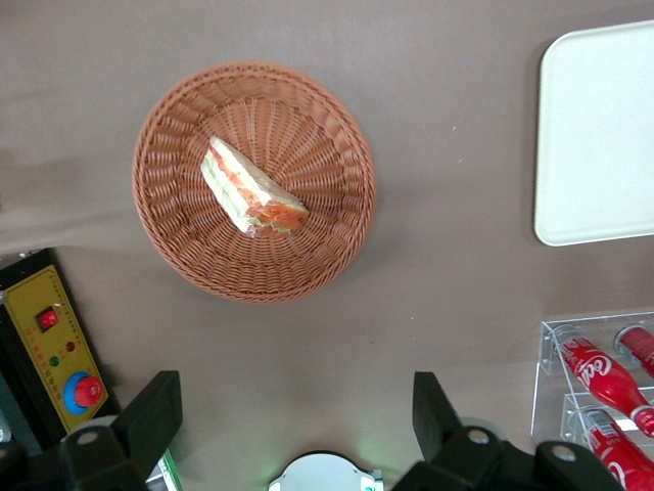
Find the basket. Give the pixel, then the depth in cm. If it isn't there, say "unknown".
(169, 239), 50.7 cm

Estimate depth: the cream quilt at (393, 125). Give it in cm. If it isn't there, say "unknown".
unknown

